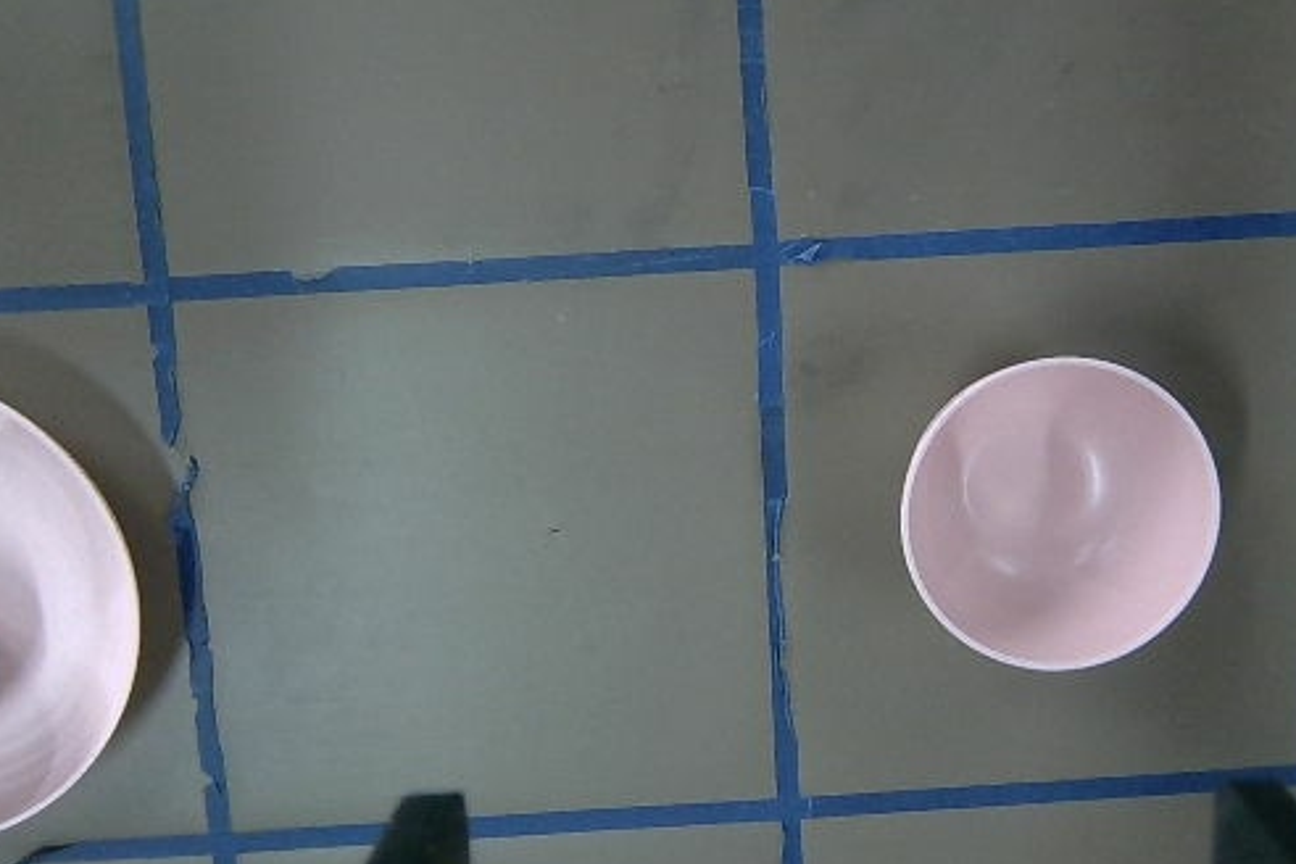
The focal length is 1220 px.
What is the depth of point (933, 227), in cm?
49.2
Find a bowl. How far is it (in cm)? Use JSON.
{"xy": [1062, 504], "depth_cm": 50.7}
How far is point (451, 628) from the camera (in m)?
0.510
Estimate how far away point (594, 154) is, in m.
0.483
